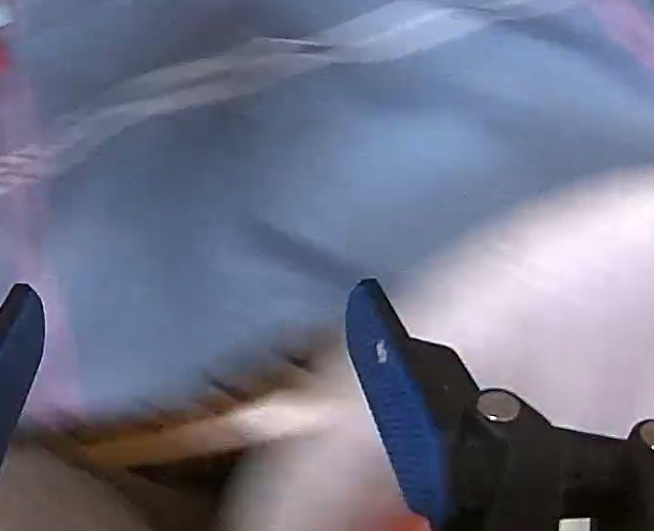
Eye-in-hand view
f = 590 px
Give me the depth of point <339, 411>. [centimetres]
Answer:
17.3 centimetres
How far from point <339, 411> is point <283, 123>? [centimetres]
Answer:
13.6 centimetres
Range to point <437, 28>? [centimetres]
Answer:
26.7 centimetres
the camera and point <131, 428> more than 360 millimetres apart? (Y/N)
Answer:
N
